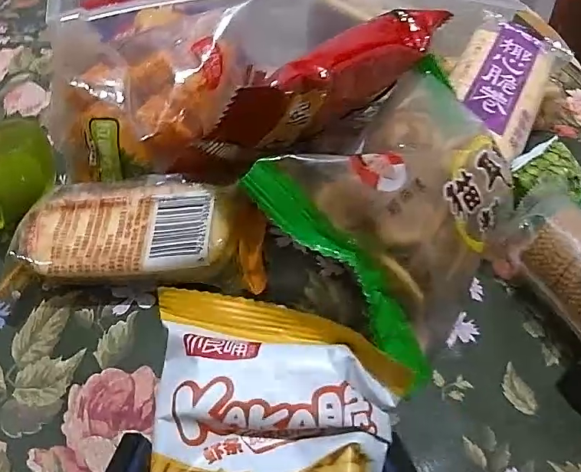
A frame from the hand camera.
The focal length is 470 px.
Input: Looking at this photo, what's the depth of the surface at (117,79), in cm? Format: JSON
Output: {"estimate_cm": 16.2}
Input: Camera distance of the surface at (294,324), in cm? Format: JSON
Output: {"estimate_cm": 10.6}
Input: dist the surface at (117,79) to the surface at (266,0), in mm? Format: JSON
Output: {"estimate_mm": 73}
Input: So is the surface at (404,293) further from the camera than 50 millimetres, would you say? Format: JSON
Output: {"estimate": true}
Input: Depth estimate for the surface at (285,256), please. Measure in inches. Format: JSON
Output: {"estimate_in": 6.4}
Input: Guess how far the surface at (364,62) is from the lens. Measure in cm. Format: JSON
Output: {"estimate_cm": 14.6}
